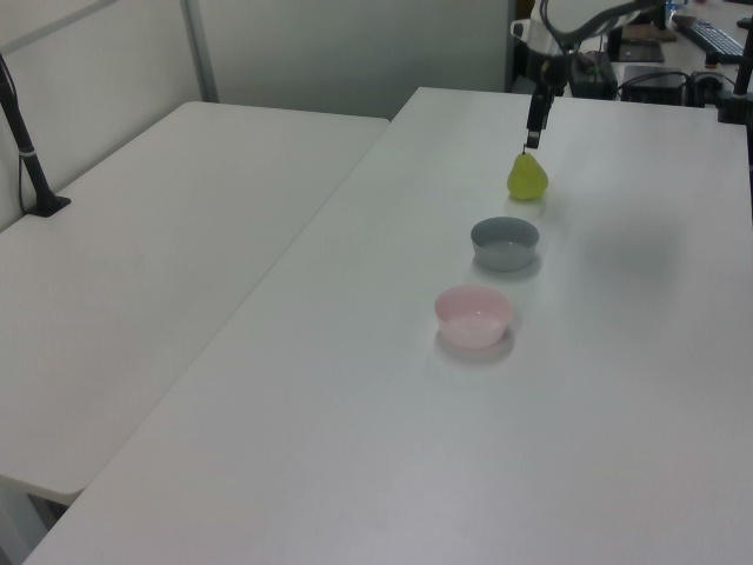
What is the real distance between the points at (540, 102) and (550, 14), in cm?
18.7
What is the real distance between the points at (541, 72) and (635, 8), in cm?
24.9
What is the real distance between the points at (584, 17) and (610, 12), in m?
0.037
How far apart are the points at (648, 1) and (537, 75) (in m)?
0.276
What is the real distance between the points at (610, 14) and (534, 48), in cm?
20.5
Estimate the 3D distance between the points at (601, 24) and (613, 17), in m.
0.022
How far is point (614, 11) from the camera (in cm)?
101.6
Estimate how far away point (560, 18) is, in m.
1.060
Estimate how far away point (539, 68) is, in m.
1.233
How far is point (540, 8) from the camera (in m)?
1.181
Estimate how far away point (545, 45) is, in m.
1.200
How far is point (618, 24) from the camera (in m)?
1.100
